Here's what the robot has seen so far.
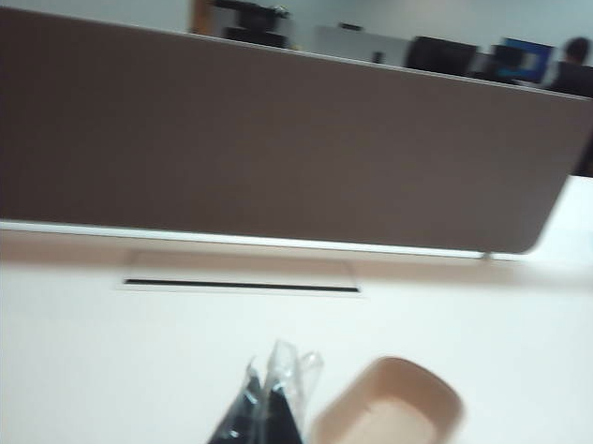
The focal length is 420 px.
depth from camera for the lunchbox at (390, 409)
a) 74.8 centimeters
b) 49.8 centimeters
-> b
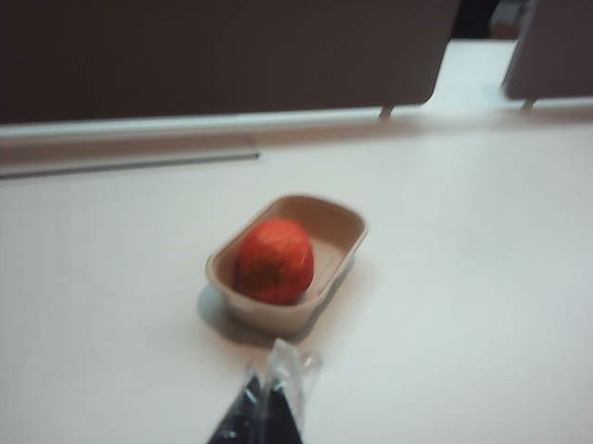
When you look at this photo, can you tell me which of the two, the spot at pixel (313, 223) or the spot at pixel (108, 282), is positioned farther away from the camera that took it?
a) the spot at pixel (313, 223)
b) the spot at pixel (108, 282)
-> a
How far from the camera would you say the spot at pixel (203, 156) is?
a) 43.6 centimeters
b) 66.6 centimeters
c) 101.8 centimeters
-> b
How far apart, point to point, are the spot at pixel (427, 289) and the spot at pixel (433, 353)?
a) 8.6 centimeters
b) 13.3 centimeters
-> a
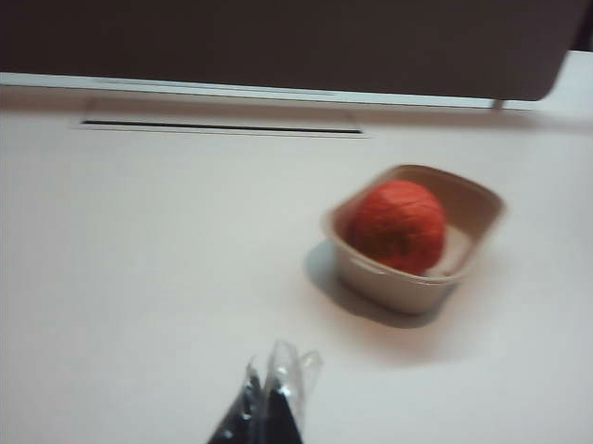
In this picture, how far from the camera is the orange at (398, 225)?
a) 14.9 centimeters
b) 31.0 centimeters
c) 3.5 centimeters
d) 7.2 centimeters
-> b
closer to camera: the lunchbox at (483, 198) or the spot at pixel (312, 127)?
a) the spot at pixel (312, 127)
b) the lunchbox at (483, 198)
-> b
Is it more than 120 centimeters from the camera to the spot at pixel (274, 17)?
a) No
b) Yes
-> a
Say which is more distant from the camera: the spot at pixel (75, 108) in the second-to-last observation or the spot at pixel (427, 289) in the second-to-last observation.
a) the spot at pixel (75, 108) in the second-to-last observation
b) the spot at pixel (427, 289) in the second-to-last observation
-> a
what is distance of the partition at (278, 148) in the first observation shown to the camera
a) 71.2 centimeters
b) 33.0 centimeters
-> a
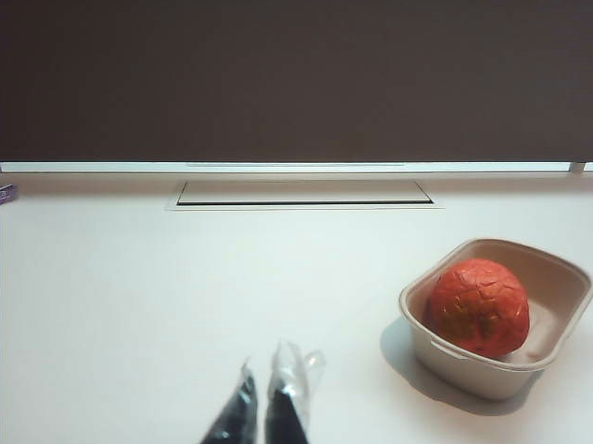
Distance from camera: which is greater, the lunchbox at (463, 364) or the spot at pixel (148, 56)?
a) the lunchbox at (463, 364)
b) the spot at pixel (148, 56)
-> b
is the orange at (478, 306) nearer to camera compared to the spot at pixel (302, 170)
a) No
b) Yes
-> b
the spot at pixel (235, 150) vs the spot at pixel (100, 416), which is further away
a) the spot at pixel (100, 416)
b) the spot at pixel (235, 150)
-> b
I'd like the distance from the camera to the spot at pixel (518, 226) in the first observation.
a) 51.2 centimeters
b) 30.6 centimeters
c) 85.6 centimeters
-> c
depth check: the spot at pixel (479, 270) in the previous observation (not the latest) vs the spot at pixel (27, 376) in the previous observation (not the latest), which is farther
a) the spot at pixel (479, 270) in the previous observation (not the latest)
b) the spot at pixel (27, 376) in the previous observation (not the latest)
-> a
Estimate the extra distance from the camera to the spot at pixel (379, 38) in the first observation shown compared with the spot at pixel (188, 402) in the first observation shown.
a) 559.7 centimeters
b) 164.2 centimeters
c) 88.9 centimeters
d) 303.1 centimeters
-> d
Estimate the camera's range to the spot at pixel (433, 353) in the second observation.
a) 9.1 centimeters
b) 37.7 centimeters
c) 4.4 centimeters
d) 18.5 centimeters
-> b
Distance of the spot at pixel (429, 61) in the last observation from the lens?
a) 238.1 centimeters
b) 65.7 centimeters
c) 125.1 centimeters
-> b
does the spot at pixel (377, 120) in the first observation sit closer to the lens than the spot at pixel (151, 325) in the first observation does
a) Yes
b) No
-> b
